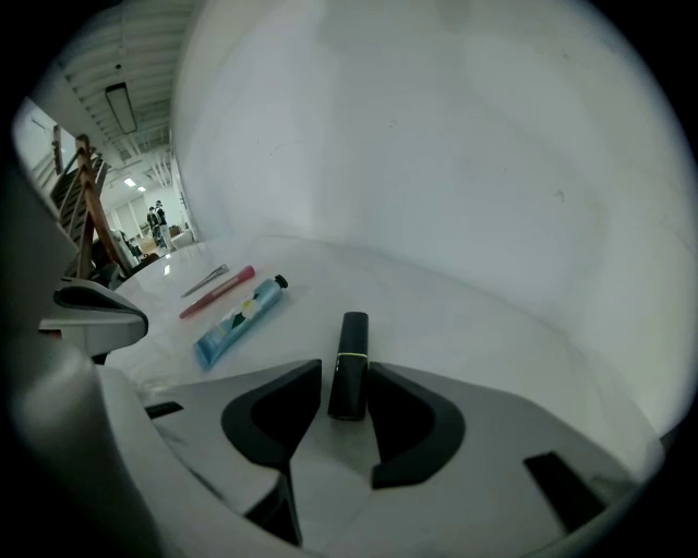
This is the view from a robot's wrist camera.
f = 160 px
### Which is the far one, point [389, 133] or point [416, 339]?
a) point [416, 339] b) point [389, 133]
b

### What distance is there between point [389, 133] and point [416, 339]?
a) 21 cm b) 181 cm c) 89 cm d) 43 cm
a

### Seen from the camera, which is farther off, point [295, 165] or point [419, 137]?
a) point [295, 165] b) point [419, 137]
a

